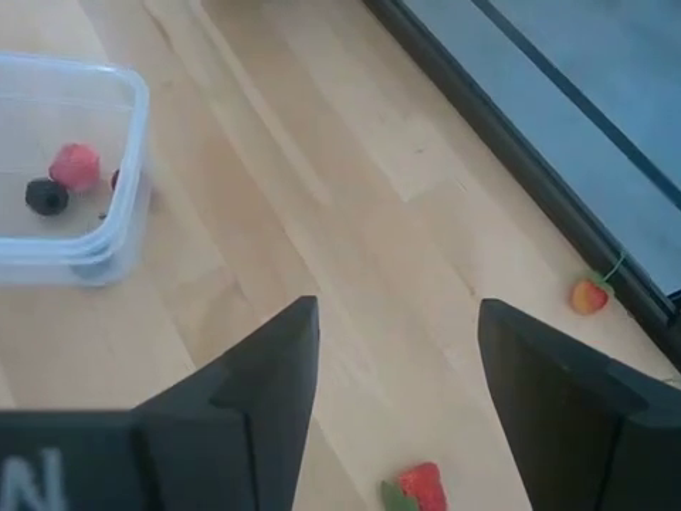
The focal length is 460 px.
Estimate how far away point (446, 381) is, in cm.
30.2
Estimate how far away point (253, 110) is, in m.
0.370
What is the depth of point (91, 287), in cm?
28.8
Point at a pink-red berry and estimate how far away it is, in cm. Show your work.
Position in the image: (75, 165)
Opposite edges: (66, 186), (90, 147)
Size in the image = √((90 - 66)² + (186 - 147)²) = 46 px
True size ≈ 3.0 cm
Distance = focal length · true size / size in the image = 460 · 3.0 / 46 = 30.0 cm
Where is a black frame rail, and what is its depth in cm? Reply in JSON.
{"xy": [568, 200], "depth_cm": 36.0}
